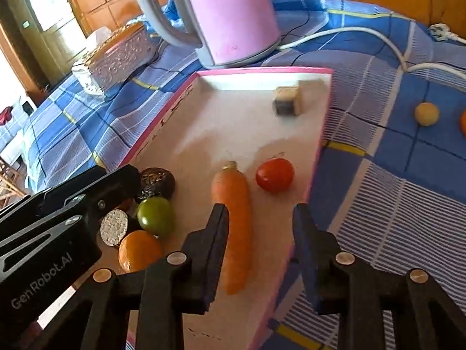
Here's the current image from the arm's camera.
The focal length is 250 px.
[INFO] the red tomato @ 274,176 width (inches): 1
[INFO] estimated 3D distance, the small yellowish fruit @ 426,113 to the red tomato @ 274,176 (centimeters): 17
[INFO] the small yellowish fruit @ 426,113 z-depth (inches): 8
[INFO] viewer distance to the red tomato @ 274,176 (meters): 0.19
